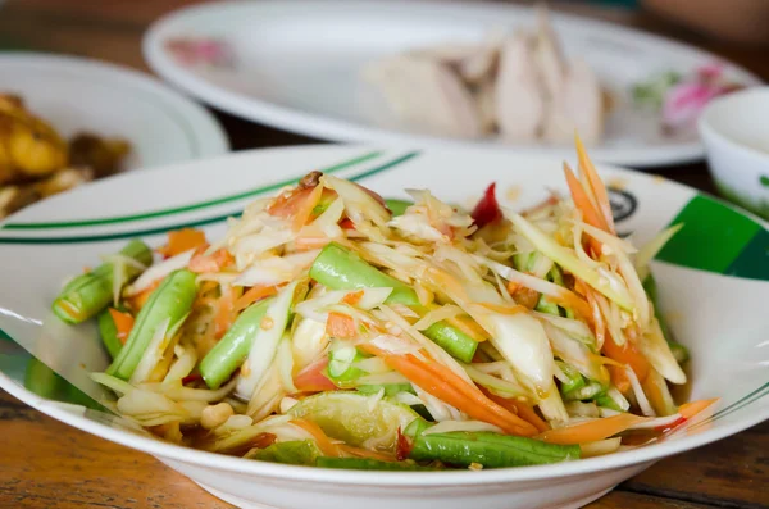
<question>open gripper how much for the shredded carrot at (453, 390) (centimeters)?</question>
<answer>Maybe 0.7 cm.</answer>
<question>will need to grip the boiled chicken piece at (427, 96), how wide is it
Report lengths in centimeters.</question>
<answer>Approximately 3.5 cm.</answer>
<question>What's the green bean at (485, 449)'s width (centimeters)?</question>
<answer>Looks like 0.9 cm.</answer>
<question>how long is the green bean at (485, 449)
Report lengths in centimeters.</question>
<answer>4.2 cm, roughly.</answer>
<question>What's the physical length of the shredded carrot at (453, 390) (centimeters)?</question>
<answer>I'd put the shredded carrot at (453, 390) at 5.0 cm.</answer>
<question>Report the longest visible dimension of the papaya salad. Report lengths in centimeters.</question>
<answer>About 17.1 cm, I think.</answer>
